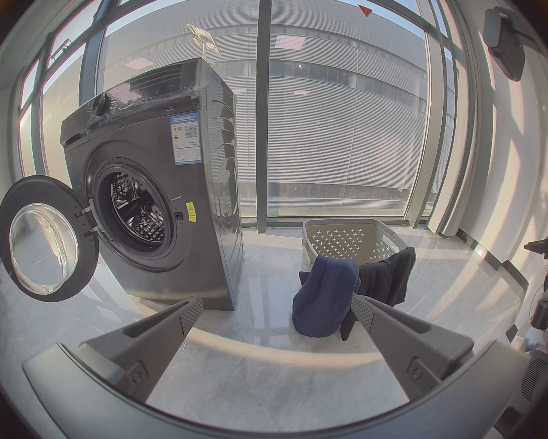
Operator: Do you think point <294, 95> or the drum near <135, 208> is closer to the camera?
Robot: the drum near <135, 208>
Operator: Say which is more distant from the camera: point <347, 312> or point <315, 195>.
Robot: point <315, 195>
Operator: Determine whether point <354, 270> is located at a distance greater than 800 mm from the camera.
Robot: no
